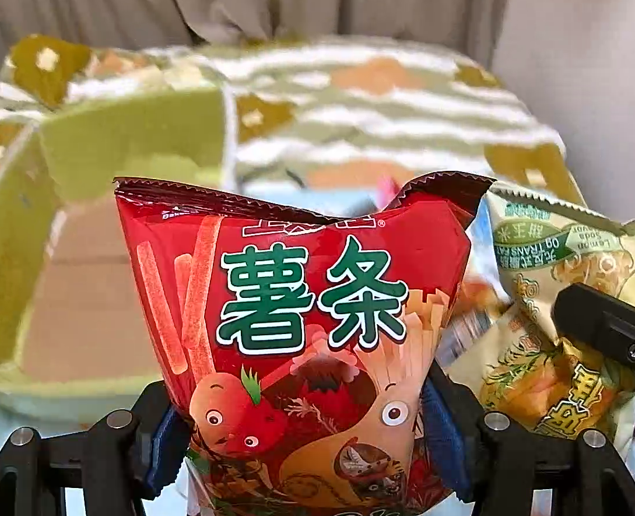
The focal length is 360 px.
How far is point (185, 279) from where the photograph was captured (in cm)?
8.1

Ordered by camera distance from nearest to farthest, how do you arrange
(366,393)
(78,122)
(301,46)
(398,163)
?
(366,393) < (78,122) < (398,163) < (301,46)

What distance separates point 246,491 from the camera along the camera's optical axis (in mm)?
80

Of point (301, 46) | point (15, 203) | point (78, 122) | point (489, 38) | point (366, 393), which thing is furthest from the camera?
point (489, 38)

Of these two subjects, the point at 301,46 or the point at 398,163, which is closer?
the point at 398,163

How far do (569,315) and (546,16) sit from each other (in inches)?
52.77

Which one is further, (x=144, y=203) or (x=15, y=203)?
(x=15, y=203)

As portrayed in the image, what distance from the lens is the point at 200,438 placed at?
0.253ft

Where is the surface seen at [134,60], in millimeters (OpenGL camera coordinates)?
(-640, 698, -1000)

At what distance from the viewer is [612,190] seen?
0.744 meters

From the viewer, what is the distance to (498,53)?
118.7cm

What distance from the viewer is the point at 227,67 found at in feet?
3.258

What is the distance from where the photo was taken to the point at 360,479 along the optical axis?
0.080m

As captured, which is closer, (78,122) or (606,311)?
(606,311)

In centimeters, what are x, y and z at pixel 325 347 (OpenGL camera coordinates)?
(0.2, -2.0, -7.8)

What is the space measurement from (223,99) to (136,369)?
0.282m

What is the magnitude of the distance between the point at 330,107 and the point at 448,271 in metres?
0.828

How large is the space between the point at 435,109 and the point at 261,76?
0.514 metres

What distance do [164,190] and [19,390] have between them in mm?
198

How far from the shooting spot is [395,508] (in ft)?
0.276

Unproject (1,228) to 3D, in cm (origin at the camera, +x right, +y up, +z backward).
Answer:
(-32.6, 3.0, -26.1)

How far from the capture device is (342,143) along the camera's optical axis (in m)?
0.774

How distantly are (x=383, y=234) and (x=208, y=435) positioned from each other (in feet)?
0.215
